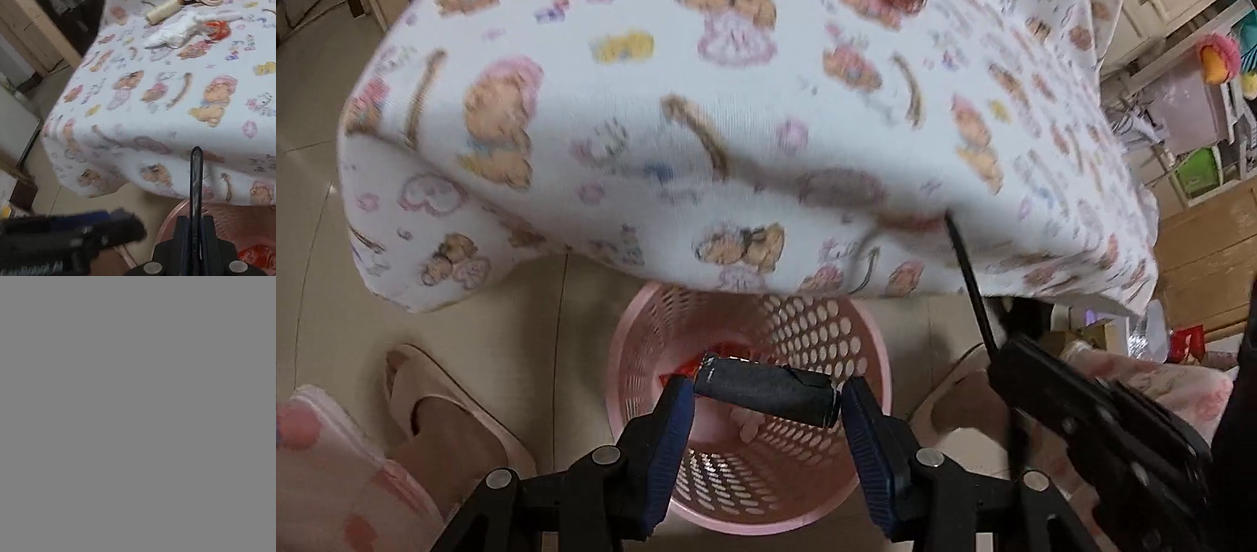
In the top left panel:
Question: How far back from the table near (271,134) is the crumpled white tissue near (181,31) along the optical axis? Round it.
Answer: 0.09 meters.

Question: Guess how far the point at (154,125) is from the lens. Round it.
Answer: 0.17 meters.

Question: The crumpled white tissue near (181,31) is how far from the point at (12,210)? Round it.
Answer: 0.97 meters.

